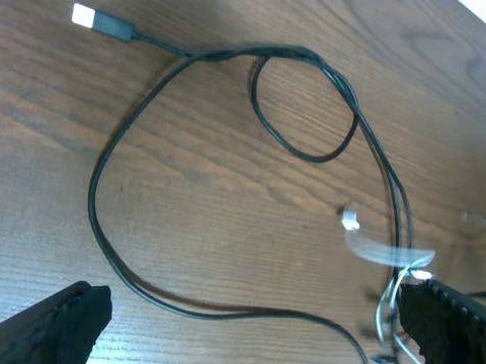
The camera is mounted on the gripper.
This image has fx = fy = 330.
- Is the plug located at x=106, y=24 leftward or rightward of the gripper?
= left
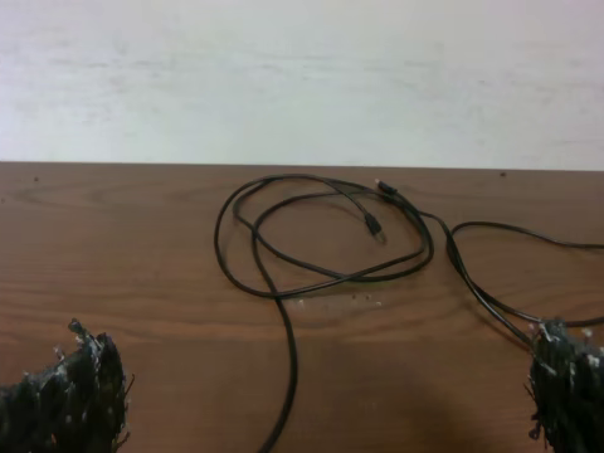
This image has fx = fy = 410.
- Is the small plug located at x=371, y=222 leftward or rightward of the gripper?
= right
